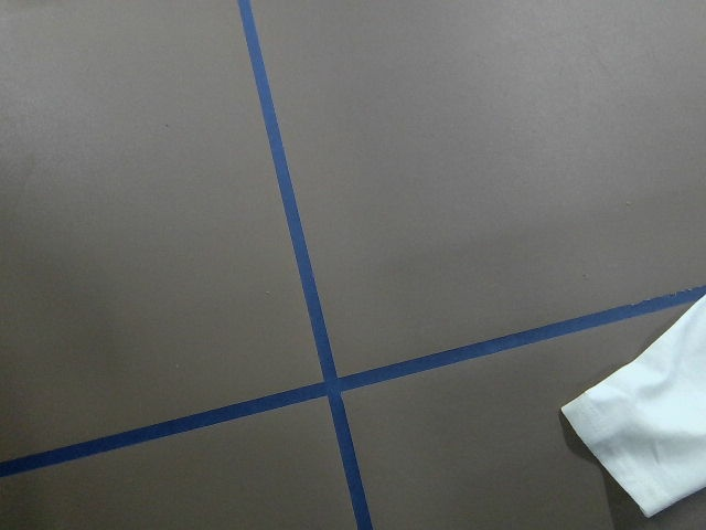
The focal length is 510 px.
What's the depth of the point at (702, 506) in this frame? 0.355 metres.
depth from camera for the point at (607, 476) It's about 0.359 metres away.
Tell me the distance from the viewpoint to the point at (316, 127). Depth: 0.414 metres.
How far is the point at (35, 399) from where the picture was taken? 0.367 metres from the camera.
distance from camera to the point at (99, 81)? Maybe 0.421 metres.
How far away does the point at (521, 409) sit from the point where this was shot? That's 0.368 metres.
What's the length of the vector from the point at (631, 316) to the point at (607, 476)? Roughly 0.117 metres in a straight line.
